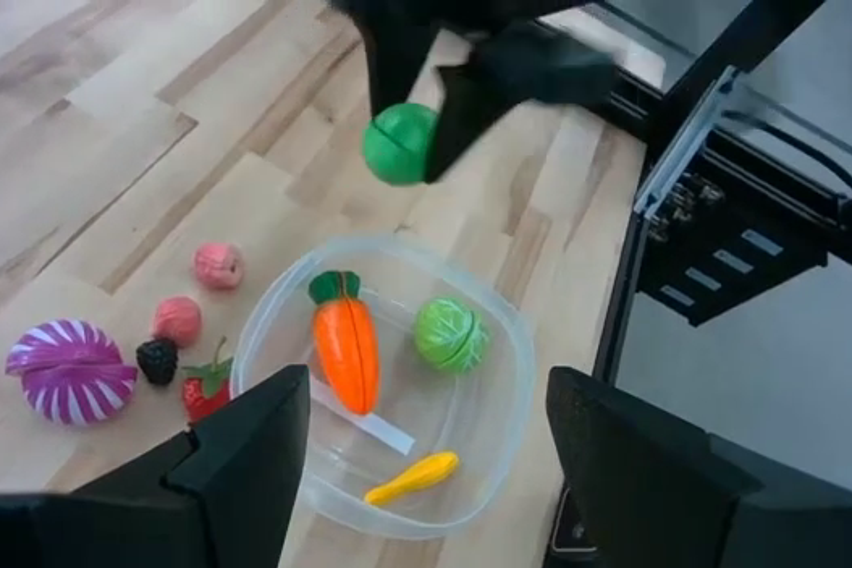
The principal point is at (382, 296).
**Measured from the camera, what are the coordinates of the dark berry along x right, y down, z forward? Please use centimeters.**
(-12.9, 3.6, 30.1)

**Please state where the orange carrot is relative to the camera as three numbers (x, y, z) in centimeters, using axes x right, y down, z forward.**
(-2.2, 3.3, 31.2)

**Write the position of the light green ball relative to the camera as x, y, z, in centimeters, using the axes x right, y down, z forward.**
(4.3, 2.4, 33.2)

